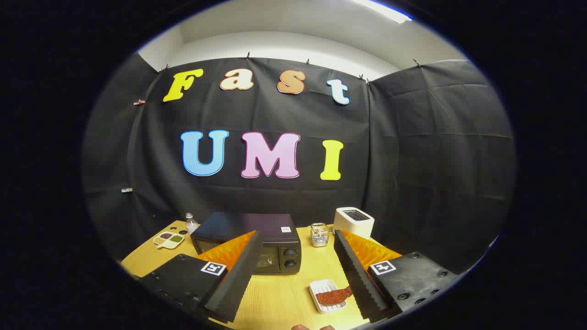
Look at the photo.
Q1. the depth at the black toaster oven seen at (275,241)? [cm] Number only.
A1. 35.5

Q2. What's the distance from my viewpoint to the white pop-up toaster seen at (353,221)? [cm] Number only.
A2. 53.2

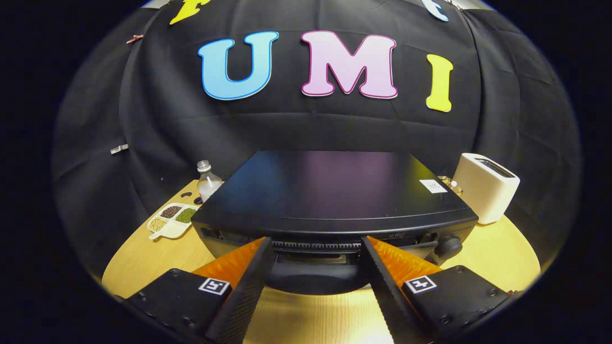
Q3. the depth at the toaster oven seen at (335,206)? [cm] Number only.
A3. 17.5

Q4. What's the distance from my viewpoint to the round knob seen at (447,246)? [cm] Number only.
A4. 14.2

